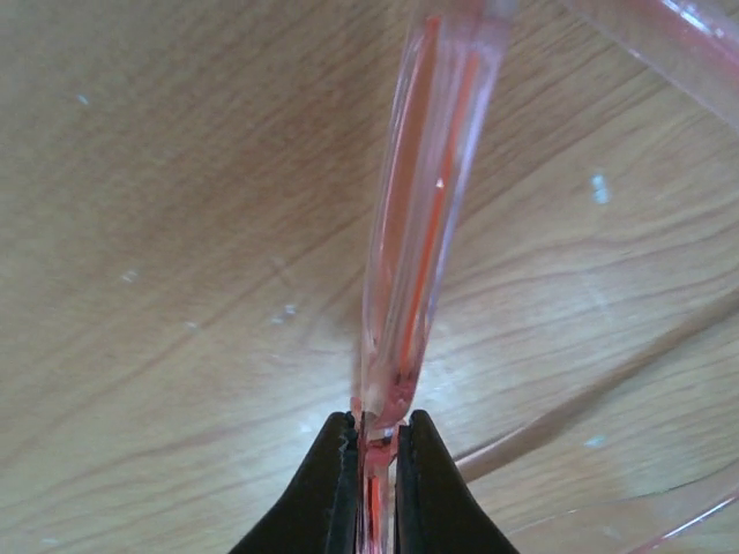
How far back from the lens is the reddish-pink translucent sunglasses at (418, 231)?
The reddish-pink translucent sunglasses at (418, 231) sits about 0.101 m away.
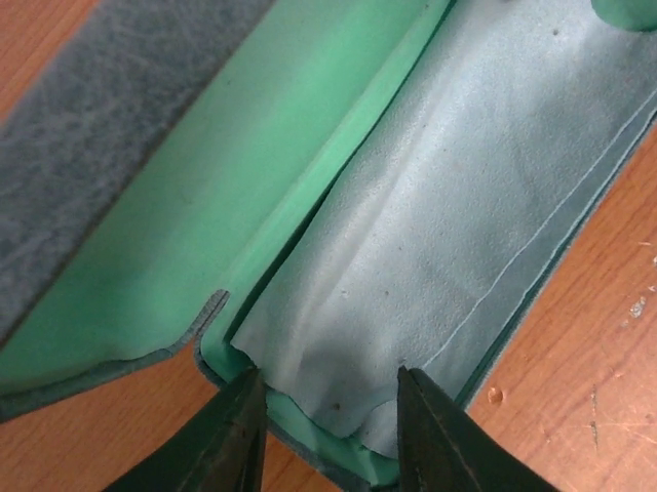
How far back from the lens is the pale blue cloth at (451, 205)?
The pale blue cloth at (451, 205) sits about 0.108 m away.
